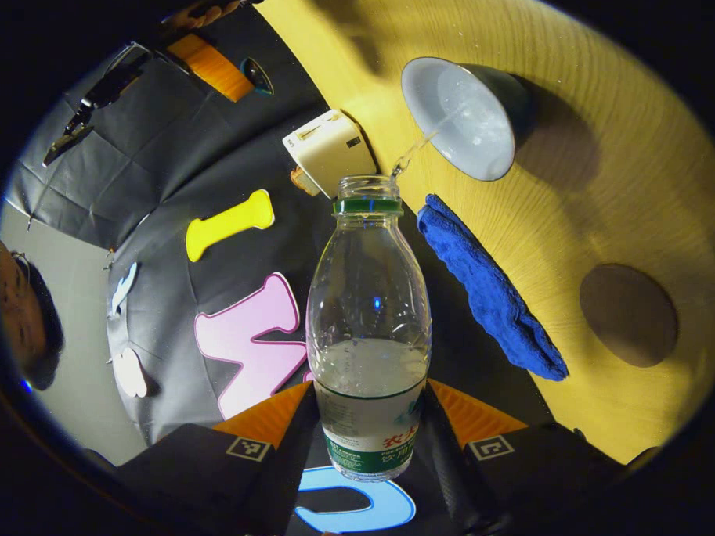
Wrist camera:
Can you tell how far point x=547, y=386 is from the camera in inches?
10.9

At what distance from the camera does point x=207, y=174 appear in inches?
28.6

How much distance separates the camera from point x=199, y=308 in inches?
21.3

Is point x=305, y=369 or point x=365, y=207 the nearer one?
point x=365, y=207

Work out how far point x=219, y=366 is from the camera's viewpoint. Use inches.
18.1

